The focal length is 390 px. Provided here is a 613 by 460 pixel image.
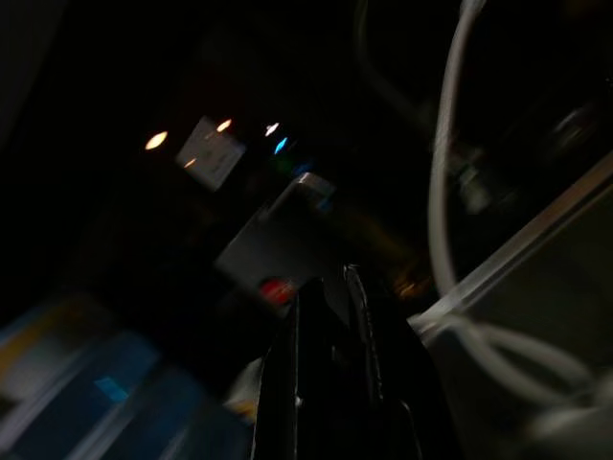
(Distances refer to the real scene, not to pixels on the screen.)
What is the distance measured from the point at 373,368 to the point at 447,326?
1.269ft

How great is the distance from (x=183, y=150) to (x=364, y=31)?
1.207 feet

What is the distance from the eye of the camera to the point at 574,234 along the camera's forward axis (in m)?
0.373

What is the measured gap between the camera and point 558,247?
378 millimetres

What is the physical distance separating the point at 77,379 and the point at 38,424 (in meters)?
0.056

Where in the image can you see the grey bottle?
(279, 240)

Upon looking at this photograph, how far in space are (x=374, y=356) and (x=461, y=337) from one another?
377 mm

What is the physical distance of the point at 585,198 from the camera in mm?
377

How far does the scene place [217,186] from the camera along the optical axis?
66.6 centimetres

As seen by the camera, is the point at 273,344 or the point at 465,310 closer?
the point at 273,344

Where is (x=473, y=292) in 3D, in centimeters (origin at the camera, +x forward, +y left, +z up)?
(42.1, -18.2, -7.8)

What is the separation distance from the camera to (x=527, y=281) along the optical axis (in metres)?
0.386

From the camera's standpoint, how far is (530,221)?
41.2 cm

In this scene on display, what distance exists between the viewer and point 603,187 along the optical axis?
1.211 ft

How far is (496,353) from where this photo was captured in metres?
0.377

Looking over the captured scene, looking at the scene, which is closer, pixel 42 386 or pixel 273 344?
pixel 273 344

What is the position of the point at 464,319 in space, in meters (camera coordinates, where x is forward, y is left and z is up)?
(0.412, -0.168, -0.105)

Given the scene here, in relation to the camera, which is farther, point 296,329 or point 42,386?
point 42,386
